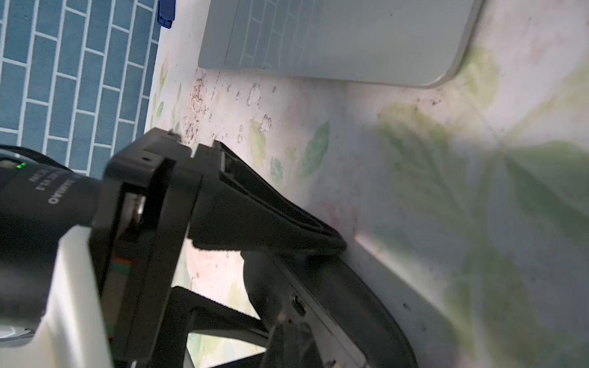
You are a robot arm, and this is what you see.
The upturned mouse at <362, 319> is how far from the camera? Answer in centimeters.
Close to 11.7 cm.

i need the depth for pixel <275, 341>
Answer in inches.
Its depth is about 3.4 in.

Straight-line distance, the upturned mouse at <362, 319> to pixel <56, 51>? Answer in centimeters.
Estimated: 75.9 cm.

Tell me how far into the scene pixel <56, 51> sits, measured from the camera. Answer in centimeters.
Pixel <56, 51> sits about 57.3 cm away.

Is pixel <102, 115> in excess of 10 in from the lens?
yes

